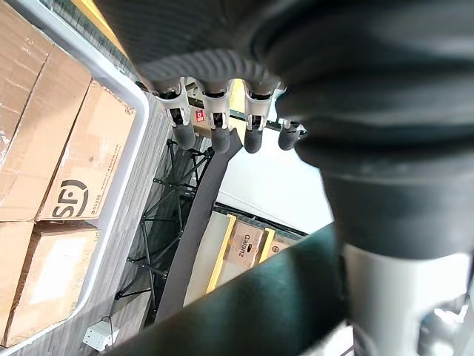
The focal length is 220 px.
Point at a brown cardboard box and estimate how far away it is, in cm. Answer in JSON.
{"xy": [61, 248], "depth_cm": 40.8}
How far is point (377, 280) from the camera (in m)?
0.064
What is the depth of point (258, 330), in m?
0.076
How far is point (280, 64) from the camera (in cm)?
6.4
